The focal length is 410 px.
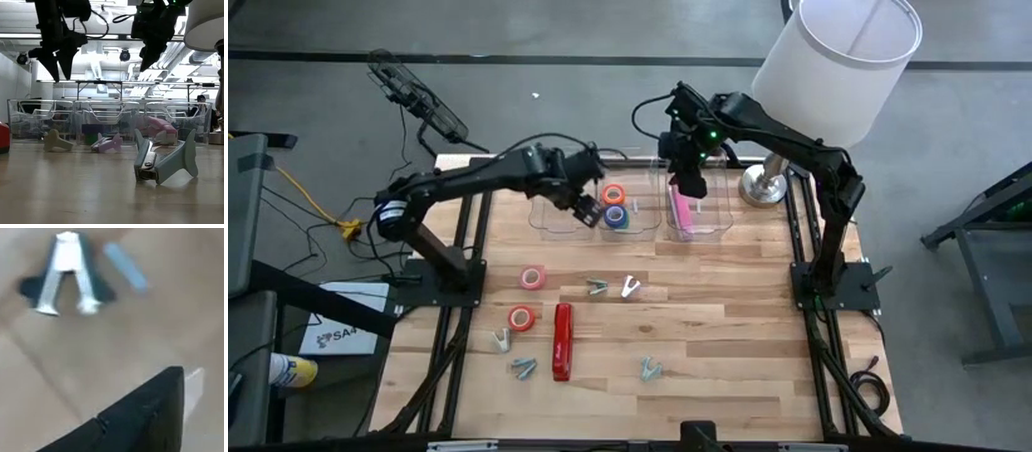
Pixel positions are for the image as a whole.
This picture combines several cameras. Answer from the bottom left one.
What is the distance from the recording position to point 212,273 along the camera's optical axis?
0.264 meters

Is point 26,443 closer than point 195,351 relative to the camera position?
No

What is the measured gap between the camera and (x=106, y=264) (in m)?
0.285

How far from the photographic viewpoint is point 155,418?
0.077 m

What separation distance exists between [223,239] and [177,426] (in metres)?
0.196

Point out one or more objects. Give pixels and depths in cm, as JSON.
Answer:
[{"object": "silvery staple remover", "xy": [68, 257], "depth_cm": 29.0}]

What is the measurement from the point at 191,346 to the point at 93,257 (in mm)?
90

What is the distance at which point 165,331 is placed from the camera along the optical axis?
0.276 meters

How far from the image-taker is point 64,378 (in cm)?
29.9

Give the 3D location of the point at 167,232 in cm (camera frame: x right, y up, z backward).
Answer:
(3.7, 7.3, -27.1)

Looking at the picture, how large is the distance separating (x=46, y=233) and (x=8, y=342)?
0.262ft

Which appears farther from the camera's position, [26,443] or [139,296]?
[26,443]

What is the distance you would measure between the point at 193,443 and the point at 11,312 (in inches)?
6.07

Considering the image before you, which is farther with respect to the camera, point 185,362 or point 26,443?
point 26,443

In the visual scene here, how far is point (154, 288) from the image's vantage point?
0.907 feet

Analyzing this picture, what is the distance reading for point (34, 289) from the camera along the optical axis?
0.301 m

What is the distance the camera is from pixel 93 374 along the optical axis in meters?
0.293

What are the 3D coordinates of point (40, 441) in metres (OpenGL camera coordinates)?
(-0.046, -0.070, -0.307)
